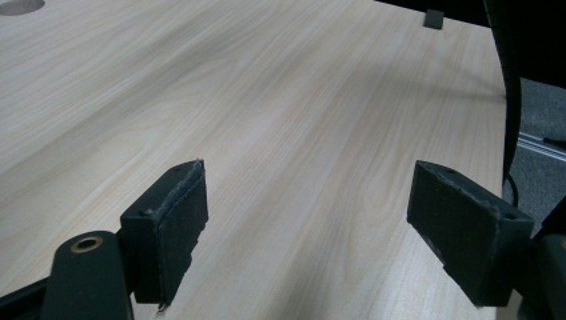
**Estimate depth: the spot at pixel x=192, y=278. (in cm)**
The depth is 15.0 cm.

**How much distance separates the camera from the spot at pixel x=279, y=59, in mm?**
The camera is 280 mm from the spot at pixel x=279, y=59.

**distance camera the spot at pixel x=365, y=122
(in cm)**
Depth: 22.8 cm.

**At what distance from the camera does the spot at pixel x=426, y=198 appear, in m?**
Its depth is about 0.090 m.

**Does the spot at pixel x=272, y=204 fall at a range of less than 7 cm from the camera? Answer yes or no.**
no

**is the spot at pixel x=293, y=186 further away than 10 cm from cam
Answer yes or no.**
yes

